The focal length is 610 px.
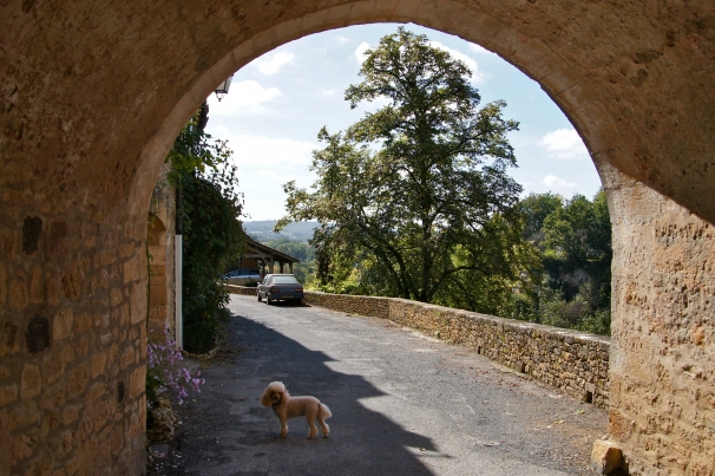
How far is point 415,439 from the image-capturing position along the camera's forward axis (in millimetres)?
5630

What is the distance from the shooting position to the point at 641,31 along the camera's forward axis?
3431 mm

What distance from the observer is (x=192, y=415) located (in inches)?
248

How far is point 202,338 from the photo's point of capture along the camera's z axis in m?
10.5

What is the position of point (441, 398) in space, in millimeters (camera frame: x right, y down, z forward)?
(1026, 1951, 7424)

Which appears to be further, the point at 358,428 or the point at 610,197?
the point at 358,428

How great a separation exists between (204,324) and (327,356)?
2205 mm

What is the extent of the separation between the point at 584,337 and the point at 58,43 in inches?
265

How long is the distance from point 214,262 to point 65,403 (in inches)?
322

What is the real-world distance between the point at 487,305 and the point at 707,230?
20.6 m

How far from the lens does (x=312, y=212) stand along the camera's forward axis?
2506 cm

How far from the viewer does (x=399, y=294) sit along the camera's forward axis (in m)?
24.6

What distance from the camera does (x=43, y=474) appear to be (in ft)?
9.12

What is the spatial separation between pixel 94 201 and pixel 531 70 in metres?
3.20

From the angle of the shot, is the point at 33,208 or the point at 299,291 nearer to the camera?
the point at 33,208

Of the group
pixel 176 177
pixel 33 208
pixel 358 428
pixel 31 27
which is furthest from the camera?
pixel 176 177

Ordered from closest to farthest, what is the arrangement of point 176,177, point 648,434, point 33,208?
point 33,208 → point 648,434 → point 176,177

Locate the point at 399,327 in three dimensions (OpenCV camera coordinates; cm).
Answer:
(111, 237, 1614)

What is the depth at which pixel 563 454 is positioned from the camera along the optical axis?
17.3 ft

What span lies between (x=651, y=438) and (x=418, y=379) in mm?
4417

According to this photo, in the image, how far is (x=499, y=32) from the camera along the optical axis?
14.2 feet

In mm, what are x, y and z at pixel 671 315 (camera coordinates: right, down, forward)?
(2201, 545, 4266)

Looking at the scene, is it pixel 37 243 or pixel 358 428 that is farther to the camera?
pixel 358 428
